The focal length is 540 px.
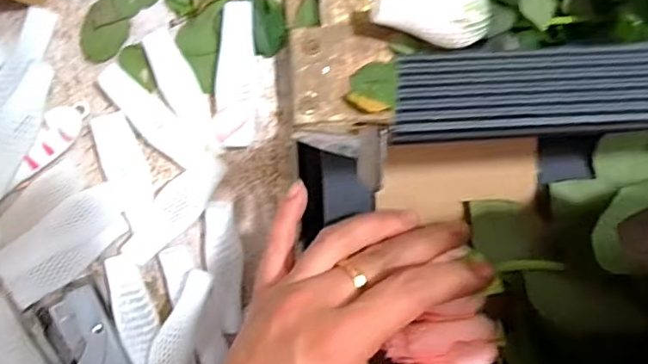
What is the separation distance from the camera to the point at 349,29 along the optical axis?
0.342m

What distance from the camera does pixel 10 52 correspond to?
0.311 m

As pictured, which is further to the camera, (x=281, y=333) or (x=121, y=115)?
(x=121, y=115)

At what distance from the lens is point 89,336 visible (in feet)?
1.067

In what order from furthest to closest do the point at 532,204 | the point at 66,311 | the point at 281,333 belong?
the point at 66,311 > the point at 532,204 > the point at 281,333

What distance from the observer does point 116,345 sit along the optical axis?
33.3 cm

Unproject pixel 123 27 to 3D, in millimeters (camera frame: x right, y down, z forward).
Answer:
(-132, -102, 337)

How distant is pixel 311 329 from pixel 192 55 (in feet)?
0.656

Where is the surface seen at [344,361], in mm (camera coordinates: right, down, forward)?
(7, 72, 220)

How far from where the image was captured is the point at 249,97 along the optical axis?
35.1 centimetres

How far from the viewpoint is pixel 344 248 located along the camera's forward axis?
0.249m

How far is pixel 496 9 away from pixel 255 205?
0.616 feet

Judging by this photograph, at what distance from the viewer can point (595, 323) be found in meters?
0.264

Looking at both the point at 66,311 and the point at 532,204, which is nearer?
the point at 532,204

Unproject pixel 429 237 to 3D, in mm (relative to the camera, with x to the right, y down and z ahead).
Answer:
(46, 25, 257)

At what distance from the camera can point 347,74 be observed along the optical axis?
343mm

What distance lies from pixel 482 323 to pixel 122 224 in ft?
0.720

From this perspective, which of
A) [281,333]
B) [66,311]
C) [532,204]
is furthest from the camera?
[66,311]

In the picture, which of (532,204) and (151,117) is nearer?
(532,204)

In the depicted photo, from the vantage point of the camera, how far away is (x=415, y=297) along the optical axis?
227 millimetres

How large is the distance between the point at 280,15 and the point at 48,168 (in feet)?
0.595

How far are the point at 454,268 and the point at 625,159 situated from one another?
0.391 feet

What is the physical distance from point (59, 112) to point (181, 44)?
0.090m
